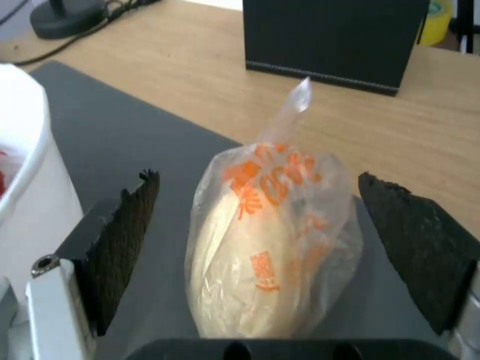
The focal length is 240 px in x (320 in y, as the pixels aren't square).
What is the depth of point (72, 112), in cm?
32.7
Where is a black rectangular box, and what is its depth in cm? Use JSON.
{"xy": [349, 43], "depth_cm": 29.2}
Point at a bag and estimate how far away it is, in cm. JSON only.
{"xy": [274, 248], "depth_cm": 12.4}
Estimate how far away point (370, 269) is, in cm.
18.2
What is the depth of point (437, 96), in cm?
28.9
